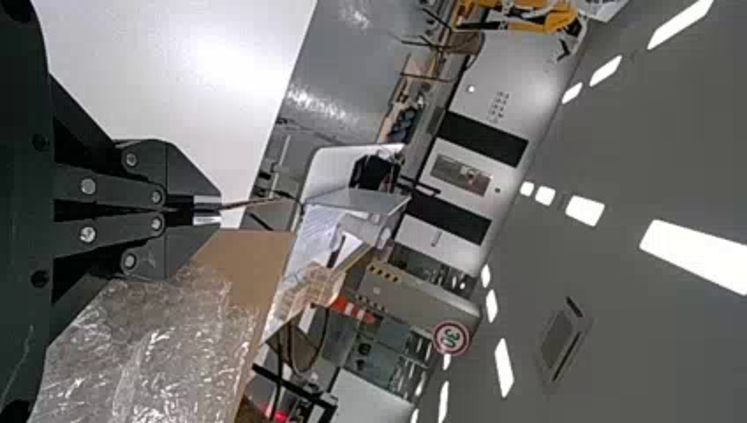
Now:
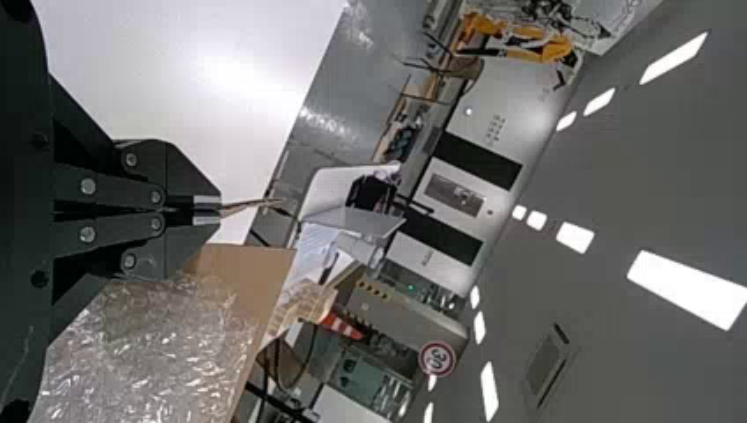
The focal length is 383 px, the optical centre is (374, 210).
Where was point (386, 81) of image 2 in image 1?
[386, 61]
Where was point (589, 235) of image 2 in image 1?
[599, 207]
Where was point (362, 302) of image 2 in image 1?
[373, 286]
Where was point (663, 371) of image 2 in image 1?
[679, 339]
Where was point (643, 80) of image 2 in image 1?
[651, 44]
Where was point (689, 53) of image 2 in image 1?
[699, 13]
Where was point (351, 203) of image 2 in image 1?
[355, 184]
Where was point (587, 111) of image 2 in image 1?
[593, 81]
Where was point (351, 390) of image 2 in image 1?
[367, 372]
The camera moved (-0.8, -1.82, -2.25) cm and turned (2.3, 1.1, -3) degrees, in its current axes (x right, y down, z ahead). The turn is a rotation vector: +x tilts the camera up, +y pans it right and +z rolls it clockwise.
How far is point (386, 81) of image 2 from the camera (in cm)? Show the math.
In image 1: (386, 61)
Lens distortion: small
Corrected for the turn = (386, 61) rotated by (-2.3, -1.1, 3) degrees = (386, 79)
Shift in y = 79 - 81 = -2 px, too small to triangulate
Estimated depth ~ 376.2 cm
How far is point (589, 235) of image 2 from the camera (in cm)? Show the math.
In image 1: (599, 207)
Lens distortion: small
Corrected for the turn = (599, 207) rotated by (-2.3, -1.1, 3) degrees = (589, 234)
Shift in y = 234 - 235 = -1 px, too small to triangulate
Estimated depth ~ 456.8 cm
